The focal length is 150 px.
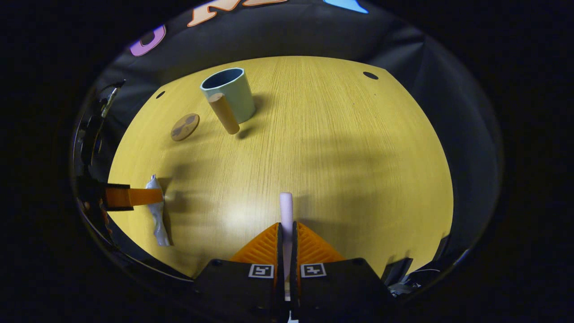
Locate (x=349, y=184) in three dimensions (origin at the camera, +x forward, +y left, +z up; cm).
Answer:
(19.5, -9.0, -3.1)

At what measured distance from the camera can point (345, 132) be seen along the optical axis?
233 mm

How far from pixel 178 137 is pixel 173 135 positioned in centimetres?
2.6

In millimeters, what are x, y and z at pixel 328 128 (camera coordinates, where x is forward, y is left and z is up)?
(239, -72, 74)

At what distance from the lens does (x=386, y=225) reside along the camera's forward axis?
16.3 centimetres

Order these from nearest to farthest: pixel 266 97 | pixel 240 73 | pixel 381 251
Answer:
1. pixel 381 251
2. pixel 240 73
3. pixel 266 97

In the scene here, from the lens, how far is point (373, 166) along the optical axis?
204mm

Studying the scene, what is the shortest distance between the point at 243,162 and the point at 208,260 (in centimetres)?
19.9

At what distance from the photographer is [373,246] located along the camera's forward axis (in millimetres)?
151

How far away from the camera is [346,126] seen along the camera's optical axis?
239 millimetres

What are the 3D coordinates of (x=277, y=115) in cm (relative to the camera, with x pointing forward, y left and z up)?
(25.8, 2.0, 10.8)

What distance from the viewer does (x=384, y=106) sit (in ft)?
0.855

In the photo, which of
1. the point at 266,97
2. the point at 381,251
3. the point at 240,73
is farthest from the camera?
the point at 266,97

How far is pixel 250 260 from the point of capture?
74 millimetres

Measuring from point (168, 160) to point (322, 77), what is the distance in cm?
44.7

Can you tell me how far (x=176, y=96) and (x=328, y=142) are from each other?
52.3cm

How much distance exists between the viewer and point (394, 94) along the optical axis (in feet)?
0.936

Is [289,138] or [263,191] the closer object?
[263,191]

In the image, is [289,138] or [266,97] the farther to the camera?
[266,97]

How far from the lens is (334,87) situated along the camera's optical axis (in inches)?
11.48

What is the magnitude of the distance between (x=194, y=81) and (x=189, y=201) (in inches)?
19.31

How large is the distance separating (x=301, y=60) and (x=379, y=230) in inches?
22.55

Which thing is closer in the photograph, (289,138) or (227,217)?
(227,217)
